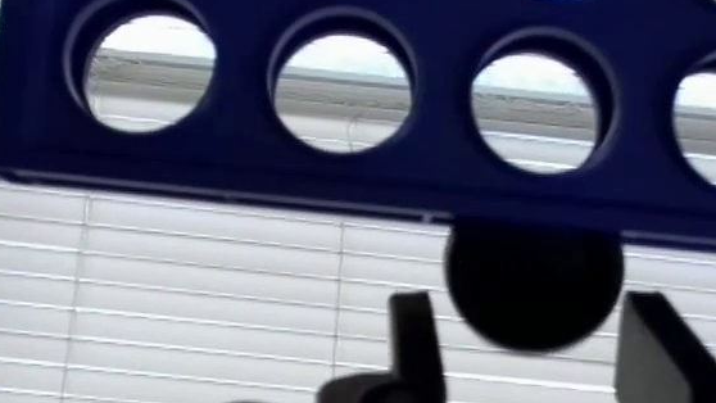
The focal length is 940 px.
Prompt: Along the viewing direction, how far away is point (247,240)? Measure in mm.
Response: 700 millimeters

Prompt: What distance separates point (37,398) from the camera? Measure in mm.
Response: 674 millimeters

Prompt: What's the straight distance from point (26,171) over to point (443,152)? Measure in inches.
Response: 2.7 inches

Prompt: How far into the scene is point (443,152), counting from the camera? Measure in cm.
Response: 15.9 centimeters

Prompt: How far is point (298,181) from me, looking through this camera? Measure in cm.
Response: 15.8 centimeters

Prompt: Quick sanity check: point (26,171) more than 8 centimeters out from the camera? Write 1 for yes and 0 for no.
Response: 1

